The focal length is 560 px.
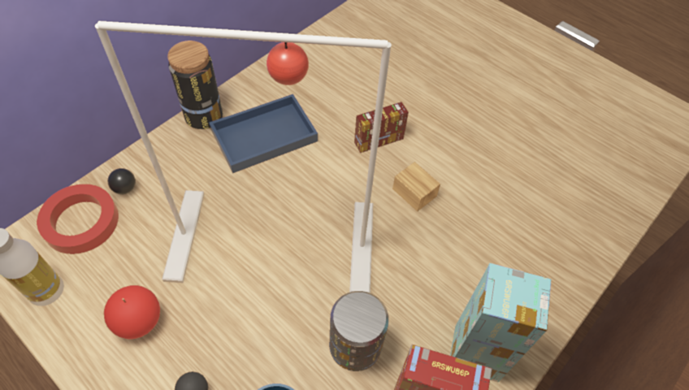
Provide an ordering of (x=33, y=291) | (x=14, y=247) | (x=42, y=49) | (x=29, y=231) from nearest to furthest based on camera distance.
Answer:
(x=14, y=247) → (x=33, y=291) → (x=29, y=231) → (x=42, y=49)

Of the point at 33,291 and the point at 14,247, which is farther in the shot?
the point at 33,291

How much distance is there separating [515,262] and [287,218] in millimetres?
367

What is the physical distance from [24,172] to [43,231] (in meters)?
0.303

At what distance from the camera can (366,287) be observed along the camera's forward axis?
0.831 meters

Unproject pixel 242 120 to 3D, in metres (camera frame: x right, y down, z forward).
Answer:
(-0.184, -0.134, 1.013)

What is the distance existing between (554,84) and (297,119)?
50.9 centimetres

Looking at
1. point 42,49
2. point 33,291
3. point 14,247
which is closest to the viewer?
point 14,247

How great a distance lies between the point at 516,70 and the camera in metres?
1.116

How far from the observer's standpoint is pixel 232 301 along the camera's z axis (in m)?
0.824

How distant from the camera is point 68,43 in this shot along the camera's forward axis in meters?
0.993

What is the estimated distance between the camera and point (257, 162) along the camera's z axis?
96.3cm

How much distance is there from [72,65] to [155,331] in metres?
0.540

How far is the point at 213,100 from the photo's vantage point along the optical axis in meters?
0.958

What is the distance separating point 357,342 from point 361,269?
17.7 centimetres

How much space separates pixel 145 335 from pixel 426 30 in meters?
0.803

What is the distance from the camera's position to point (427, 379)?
593 mm

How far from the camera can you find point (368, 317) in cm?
70.2

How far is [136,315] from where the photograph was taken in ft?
2.438

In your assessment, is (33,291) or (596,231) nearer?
(33,291)

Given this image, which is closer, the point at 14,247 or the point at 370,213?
the point at 14,247

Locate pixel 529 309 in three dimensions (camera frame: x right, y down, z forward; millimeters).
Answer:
(203, 125, 616)

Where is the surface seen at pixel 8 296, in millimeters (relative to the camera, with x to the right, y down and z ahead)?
(-489, 147, 817)
